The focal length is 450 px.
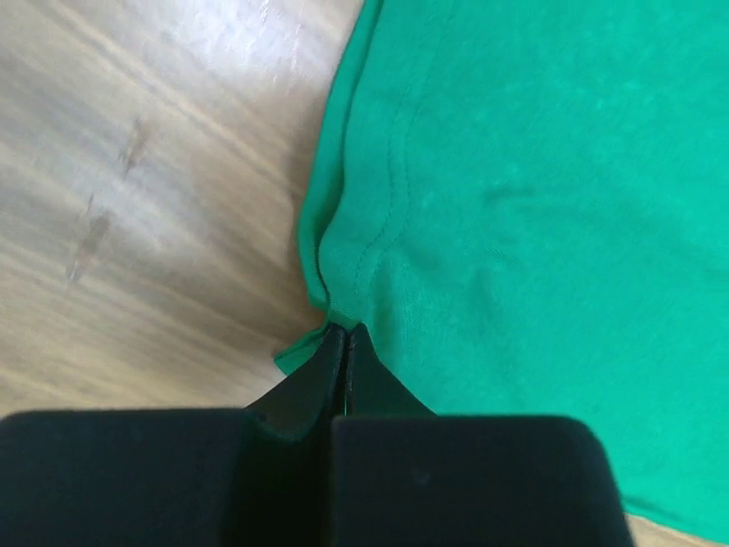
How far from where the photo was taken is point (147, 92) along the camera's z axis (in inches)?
4.65

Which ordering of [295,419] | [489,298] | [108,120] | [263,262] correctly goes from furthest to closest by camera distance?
[489,298] > [263,262] > [108,120] > [295,419]

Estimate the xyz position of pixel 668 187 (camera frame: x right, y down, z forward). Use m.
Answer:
(0.112, -0.034, 0.165)

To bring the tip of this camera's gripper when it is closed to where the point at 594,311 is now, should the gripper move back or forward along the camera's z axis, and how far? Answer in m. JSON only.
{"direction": "forward", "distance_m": 0.028}

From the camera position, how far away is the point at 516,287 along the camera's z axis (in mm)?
166

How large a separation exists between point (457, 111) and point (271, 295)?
3.26 inches

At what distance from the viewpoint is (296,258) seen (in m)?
0.143

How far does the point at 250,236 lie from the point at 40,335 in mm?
69

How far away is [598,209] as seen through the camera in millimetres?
161

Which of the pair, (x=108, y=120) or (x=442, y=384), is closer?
(x=108, y=120)

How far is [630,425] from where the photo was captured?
0.204 m

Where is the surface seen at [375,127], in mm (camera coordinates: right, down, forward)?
(2, -46, 134)

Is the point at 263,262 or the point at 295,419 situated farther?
the point at 263,262

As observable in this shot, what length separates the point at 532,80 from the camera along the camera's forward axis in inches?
5.52

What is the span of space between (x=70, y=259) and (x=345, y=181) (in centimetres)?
8.3

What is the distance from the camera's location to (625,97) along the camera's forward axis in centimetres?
14.9

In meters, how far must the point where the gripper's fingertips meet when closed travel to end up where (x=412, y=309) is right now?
0.026

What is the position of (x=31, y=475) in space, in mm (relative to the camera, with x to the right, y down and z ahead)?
(-23, 14, 31)

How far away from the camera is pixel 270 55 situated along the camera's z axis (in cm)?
12.2

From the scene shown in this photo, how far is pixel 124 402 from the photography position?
0.474 feet

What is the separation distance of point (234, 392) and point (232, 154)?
0.079m

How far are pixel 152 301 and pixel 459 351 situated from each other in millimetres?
109

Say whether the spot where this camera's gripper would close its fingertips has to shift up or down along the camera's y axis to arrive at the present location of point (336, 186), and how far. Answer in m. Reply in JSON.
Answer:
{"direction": "up", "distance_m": 0.047}

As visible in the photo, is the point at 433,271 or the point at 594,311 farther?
the point at 594,311

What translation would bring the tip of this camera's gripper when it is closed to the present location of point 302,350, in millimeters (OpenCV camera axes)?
(-16, 5, 2)

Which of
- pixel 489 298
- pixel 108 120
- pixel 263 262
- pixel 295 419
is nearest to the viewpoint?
pixel 295 419
